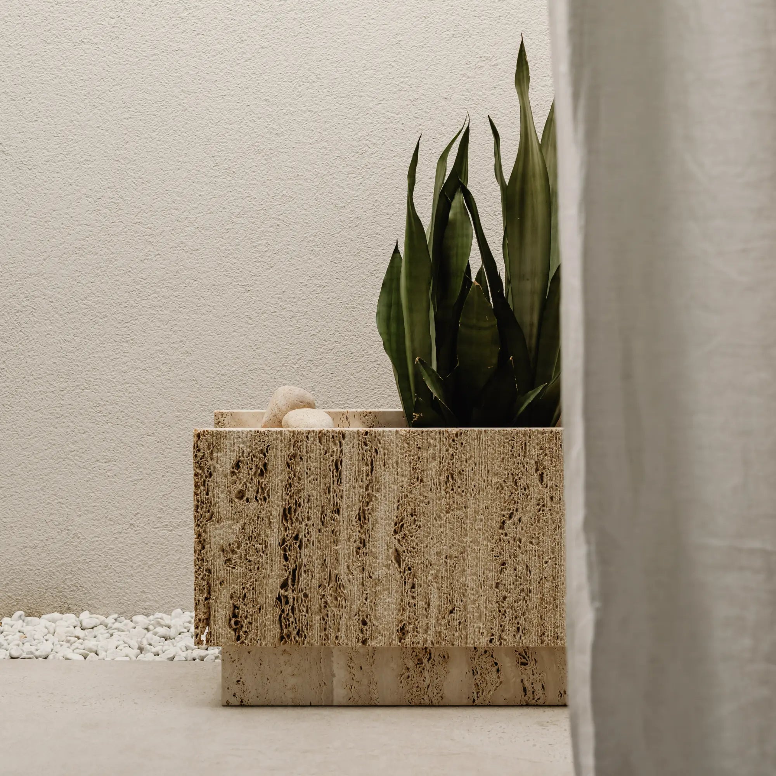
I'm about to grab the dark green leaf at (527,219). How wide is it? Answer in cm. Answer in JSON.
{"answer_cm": 7.0}
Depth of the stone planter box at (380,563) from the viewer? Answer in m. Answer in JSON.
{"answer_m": 1.710}
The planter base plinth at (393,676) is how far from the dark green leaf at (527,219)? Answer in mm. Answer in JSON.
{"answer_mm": 738}
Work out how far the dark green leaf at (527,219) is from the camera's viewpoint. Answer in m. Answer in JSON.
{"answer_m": 1.825}
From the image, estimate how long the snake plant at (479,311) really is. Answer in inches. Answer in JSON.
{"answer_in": 23.9}
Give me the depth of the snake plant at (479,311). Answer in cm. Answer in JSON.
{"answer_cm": 174.2}
